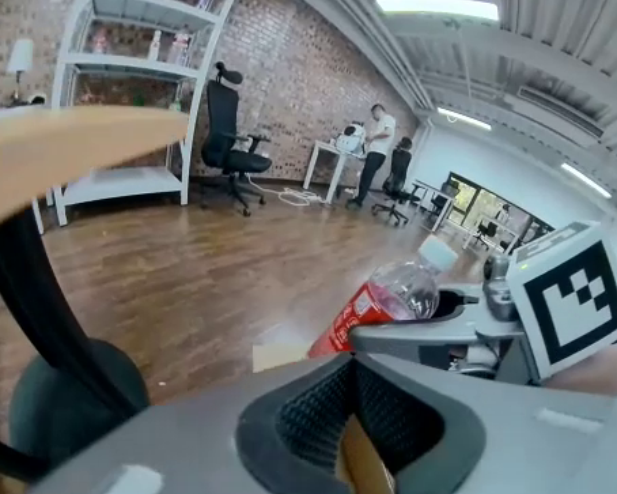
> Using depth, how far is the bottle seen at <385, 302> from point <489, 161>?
6.07 m.
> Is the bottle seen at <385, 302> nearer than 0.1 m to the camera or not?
No.
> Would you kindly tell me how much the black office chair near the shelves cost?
Sorry, I can't tell its price.
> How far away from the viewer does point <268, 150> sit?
2.61 m.
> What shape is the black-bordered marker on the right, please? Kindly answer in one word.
Square
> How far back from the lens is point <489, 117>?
3.19 m.
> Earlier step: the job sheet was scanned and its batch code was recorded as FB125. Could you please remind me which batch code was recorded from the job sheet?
The recorded batch code was FB125.
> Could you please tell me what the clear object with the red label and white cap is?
It is a plastic bottle.
